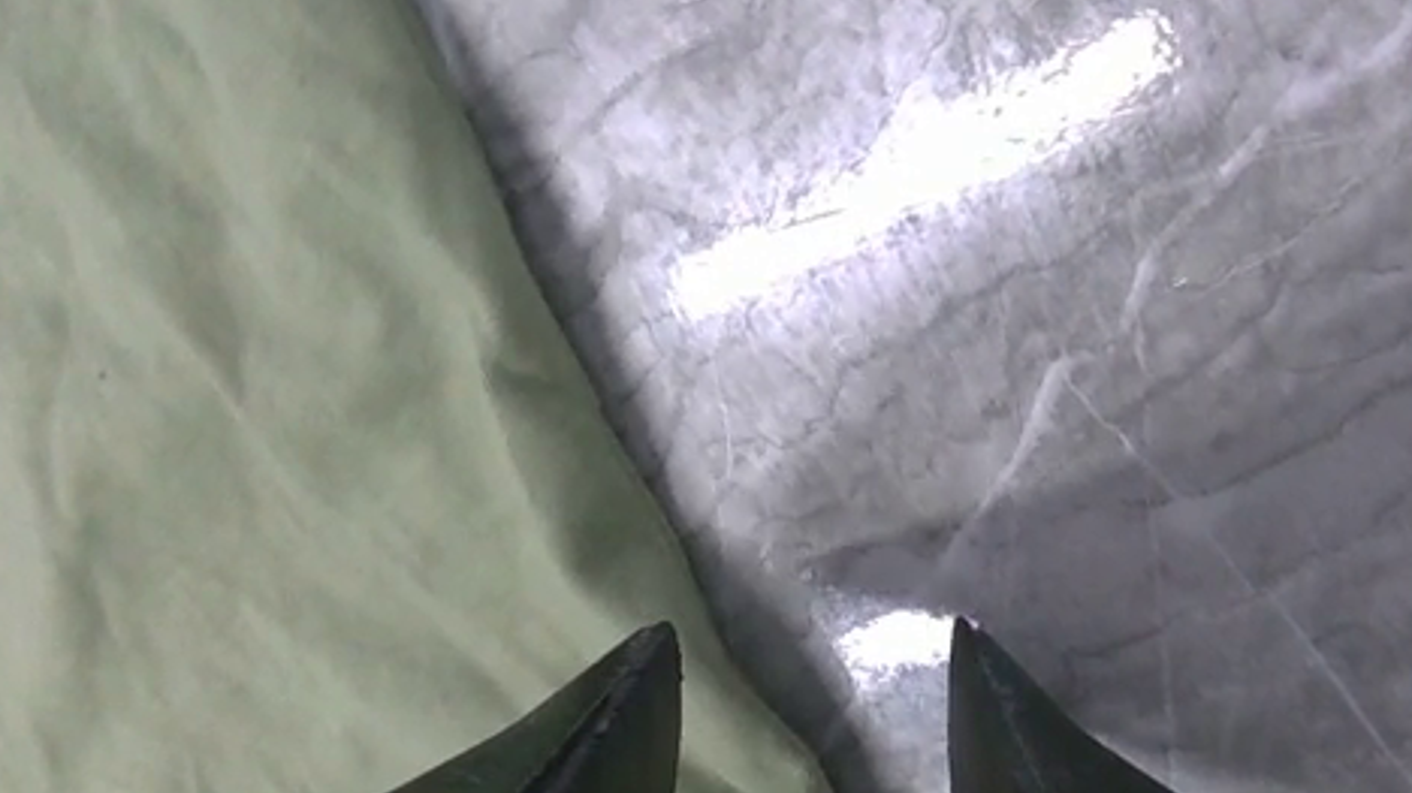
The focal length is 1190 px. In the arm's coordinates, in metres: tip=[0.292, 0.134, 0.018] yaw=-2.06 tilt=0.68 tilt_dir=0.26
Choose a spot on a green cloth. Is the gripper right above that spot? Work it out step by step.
Green cloth: pixel (257, 502)
Where the gripper would land: (852, 624)
Gap right in the picture ~ -0.109 m
Gap up in the picture ~ 0.001 m
Picture right, in the arm's axes = (cos(yaw), sin(yaw)) = (cos(-2.06), sin(-2.06)) = (-0.470, -0.883)
Picture up, in the arm's axes = (-sin(yaw), cos(yaw)) = (0.883, -0.470)
Move = gap right * picture right + gap up * picture up = -0.109 * (-0.470, -0.883) + 0.001 * (0.883, -0.470) = (0.052, 0.096) m
Goal = tip + move = (0.292, 0.134) + (0.052, 0.096) = (0.344, 0.230) m
Length of the move = sqrt(0.052**2 + 0.096**2) = 0.109 m
Lined up (within 0.02 m)? 0.109 >= 0.02, so no
